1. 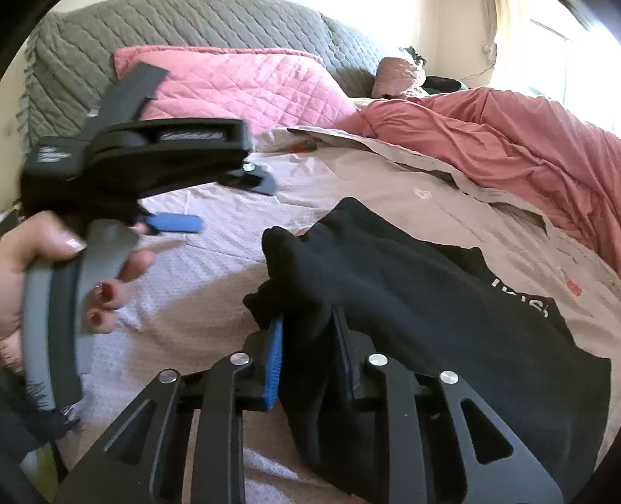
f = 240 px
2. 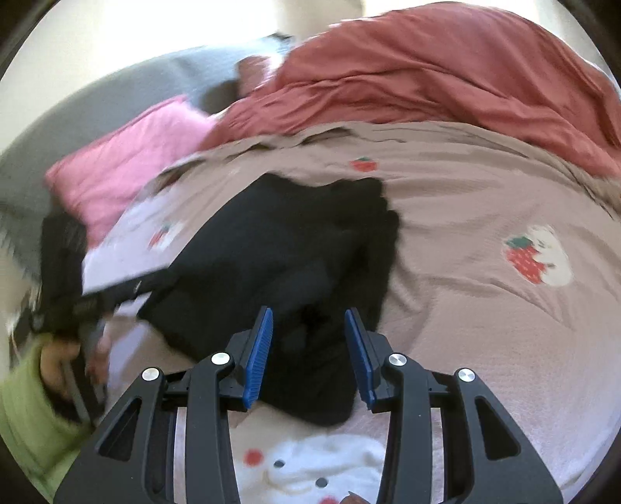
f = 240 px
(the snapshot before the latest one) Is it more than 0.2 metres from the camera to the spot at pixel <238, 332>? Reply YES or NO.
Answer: NO
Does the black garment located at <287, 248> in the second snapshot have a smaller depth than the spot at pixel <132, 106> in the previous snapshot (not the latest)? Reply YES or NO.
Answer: NO
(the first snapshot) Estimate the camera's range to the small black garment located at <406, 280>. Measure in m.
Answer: 0.175 metres
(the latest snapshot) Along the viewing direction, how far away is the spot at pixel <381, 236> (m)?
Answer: 0.215 metres
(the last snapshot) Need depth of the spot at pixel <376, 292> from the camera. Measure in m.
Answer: 0.185 metres
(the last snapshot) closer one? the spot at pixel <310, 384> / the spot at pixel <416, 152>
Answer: The spot at pixel <310, 384>
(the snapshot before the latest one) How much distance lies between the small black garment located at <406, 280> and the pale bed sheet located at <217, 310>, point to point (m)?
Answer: 0.147 metres
